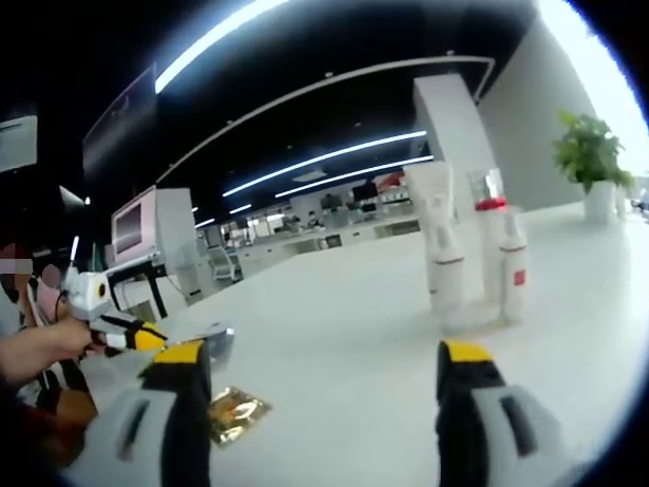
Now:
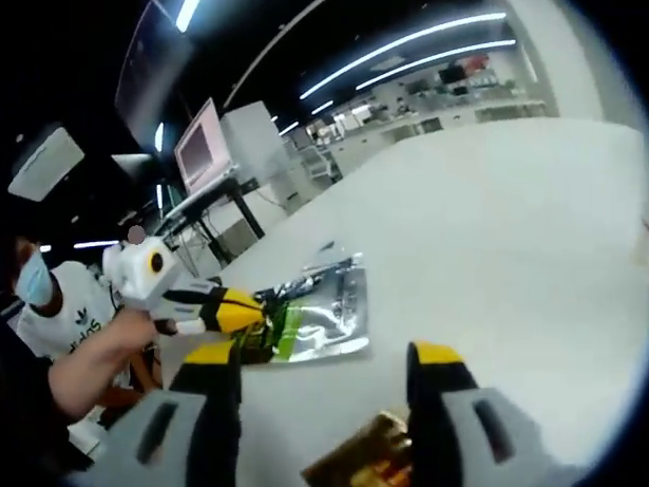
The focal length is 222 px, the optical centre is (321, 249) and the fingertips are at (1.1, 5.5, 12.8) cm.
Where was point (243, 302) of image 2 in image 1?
[156, 331]
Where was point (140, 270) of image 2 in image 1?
[91, 290]
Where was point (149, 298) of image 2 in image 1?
[92, 311]
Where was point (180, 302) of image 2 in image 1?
[111, 323]
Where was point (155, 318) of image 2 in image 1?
[92, 328]
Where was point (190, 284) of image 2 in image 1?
[118, 314]
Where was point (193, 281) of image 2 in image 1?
[121, 313]
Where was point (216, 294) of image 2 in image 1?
[137, 323]
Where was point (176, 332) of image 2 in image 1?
[106, 343]
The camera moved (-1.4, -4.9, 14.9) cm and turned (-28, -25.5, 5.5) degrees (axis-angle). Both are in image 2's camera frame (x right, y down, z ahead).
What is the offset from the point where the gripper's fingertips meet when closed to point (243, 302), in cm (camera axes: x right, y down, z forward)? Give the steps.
Same point in image 1: (156, 331)
Lens distortion: too large to triangulate
Depth by eye ≈ 22.5 cm
Right of the camera ≈ -8.5 cm
Down from the camera ≈ 5.8 cm
From the fingertips = (right, down, depth) - fingertips = (-8.5, 5.8, 22.5) - (1.1, 5.5, 12.8) = (-9.6, 0.3, 9.7) cm
Between the fingers? no
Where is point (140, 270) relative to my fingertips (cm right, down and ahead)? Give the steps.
Same point in image 1: (91, 290)
Lens distortion: too large to triangulate
Depth by eye ≈ 16.9 cm
Right of the camera ≈ -18.4 cm
Down from the camera ≈ 2.2 cm
From the fingertips = (right, down, depth) - fingertips = (-18.4, 2.2, 16.9) - (1.1, 5.5, 12.8) = (-19.5, -3.3, 4.1) cm
Between the fingers? no
